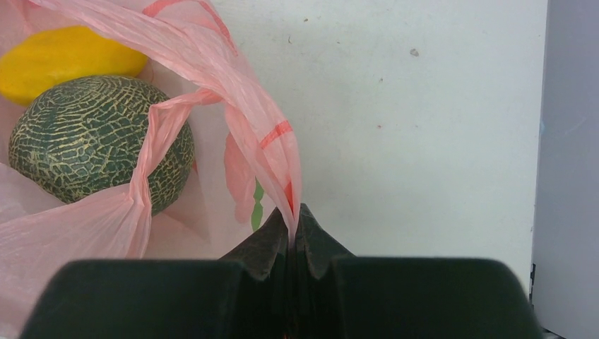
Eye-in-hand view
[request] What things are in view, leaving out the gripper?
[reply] A pink plastic bag, a dark green netted fruit, a yellow item and a pale surface.
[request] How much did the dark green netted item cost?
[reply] The photo doesn't show its price, so I can't tell.
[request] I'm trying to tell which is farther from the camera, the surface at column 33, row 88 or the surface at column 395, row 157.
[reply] The surface at column 395, row 157
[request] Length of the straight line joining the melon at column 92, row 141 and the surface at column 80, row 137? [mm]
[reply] Approximately 8 millimetres
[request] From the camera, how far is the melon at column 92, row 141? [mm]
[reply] Approximately 208 millimetres
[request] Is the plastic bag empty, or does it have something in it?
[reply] It has something in it.
